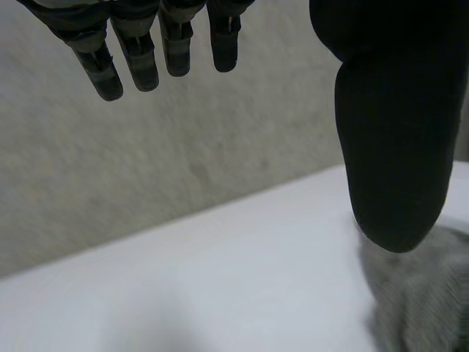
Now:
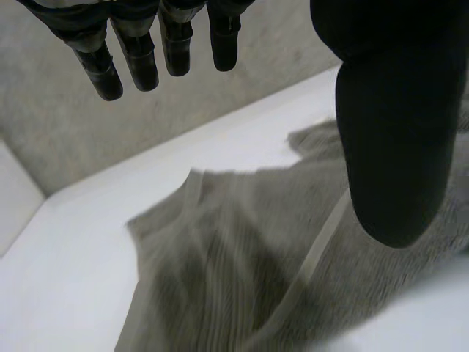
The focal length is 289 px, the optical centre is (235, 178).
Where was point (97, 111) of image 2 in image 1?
[15, 204]
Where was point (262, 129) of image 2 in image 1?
[219, 264]
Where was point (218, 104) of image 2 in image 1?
[171, 207]
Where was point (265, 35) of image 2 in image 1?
[233, 140]
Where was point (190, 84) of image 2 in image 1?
[142, 183]
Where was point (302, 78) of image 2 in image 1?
[266, 186]
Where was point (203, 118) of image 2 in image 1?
[151, 221]
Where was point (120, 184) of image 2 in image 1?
[14, 327]
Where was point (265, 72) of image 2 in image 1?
[229, 177]
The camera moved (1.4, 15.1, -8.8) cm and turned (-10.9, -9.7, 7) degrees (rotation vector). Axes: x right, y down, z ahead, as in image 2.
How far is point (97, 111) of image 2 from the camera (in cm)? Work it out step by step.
In image 1: (15, 204)
Lens distortion: small
Without the rotation = (15, 204) rotated by (10.9, 9.7, -7) degrees = (86, 170)
Shift in y = 170 - 111 = 59 px
Pixels from centre = 170 - 178 = -8 px
Depth = (focal length * move down - pixels from centre * move ahead) / shift = (289 * 15.1 - (-8) * (-8.8)) / 59 = (4363.9 - 70.4) / 59 = 4293.5 / 59 = 72.8 cm
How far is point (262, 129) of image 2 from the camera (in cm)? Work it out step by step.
In image 1: (219, 264)
Lens distortion: small
Without the rotation = (219, 264) rotated by (10.9, 9.7, -7) degrees = (275, 205)
Shift in y = 205 - 129 = 76 px
Pixels from centre = 205 - 178 = 27 px
Depth = (focal length * move down - pixels from centre * move ahead) / shift = (289 * 15.1 - 27 * (-8.8)) / 76 = (4363.9 - (-237.6)) / 76 = 4601.5 / 76 = 60.5 cm
